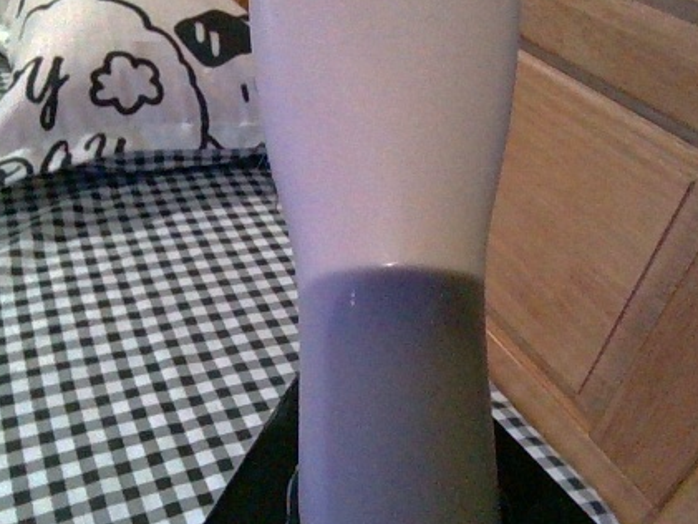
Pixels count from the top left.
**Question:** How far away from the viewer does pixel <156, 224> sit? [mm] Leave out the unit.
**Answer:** 653

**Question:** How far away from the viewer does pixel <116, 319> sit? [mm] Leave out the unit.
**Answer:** 538

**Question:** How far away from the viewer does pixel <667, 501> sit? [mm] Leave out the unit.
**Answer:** 428

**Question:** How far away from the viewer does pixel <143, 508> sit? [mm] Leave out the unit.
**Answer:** 412

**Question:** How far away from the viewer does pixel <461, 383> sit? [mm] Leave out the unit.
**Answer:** 75

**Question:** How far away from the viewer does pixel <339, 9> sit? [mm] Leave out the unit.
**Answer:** 83

